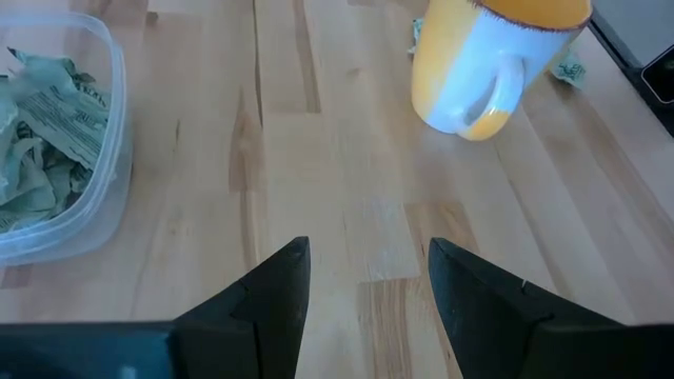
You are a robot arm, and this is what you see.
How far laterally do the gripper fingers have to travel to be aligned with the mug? Right by 2.8 in
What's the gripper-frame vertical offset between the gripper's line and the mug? Up by 2.7 in
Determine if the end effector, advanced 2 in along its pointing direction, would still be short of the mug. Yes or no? Yes
